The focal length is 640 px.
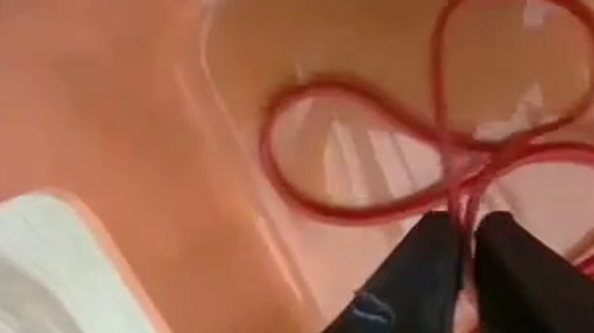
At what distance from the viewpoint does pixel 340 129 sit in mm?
135

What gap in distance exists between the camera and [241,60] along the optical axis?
131 millimetres

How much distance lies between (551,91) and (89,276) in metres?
0.116

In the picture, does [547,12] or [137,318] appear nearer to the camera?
[547,12]

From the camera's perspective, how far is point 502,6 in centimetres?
11.9

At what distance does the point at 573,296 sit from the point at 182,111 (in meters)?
0.085

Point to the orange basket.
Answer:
[44, 44]

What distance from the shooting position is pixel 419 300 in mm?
72

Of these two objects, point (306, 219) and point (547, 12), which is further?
point (306, 219)

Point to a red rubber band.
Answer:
[437, 121]

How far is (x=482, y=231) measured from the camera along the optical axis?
9.5cm

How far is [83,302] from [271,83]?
3.02 inches

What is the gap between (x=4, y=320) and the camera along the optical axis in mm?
175

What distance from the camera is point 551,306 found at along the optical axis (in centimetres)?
6.9

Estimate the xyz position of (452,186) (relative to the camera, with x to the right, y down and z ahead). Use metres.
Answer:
(0.034, 0.004, 0.136)

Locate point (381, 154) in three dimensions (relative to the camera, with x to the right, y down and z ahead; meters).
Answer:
(0.019, -0.003, 0.137)

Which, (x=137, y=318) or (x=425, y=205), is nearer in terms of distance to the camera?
(x=425, y=205)

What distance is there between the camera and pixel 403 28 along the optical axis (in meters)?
0.124

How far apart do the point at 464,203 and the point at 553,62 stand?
0.118 feet
